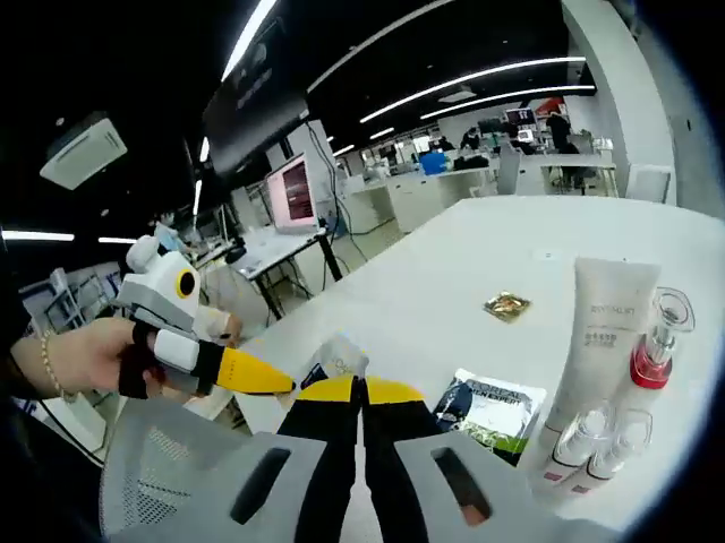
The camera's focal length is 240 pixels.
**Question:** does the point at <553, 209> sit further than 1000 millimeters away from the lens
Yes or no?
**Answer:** no

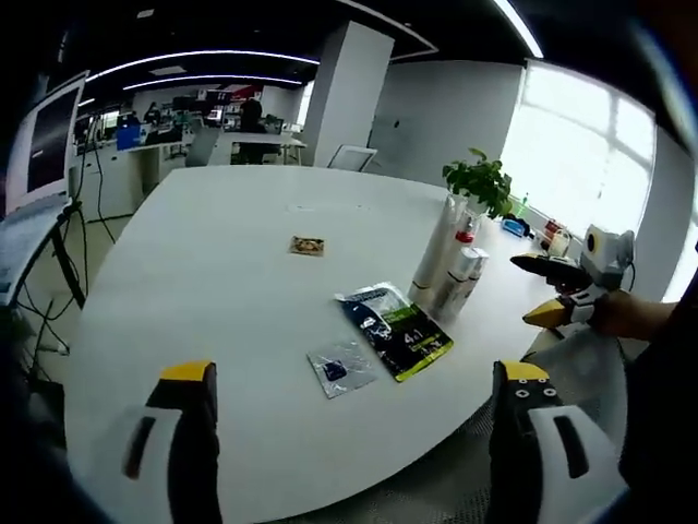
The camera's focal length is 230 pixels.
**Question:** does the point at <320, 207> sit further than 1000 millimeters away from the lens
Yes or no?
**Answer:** no

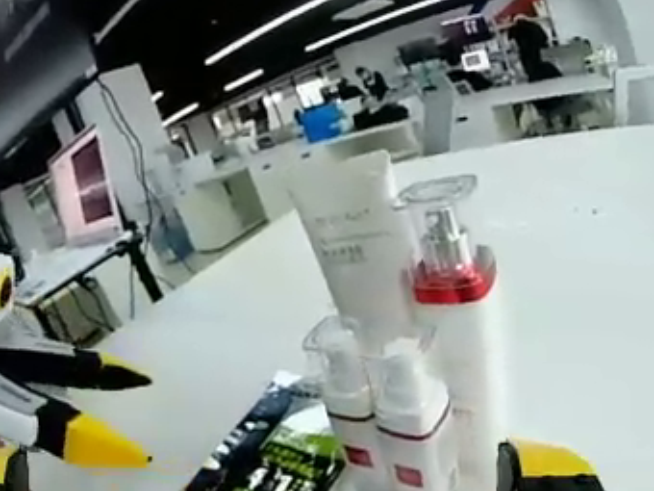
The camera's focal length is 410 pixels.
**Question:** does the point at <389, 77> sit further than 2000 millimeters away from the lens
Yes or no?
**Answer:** yes

